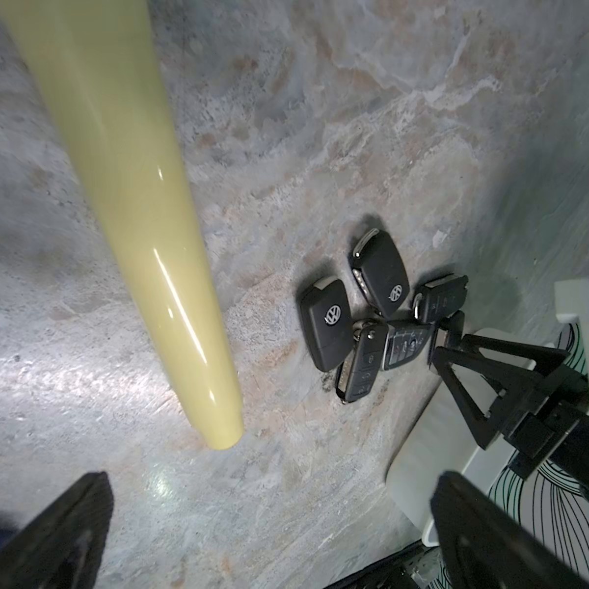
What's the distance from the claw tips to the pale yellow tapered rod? Close to 12.4 cm.
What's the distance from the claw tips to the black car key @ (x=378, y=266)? Close to 15.9 cm.
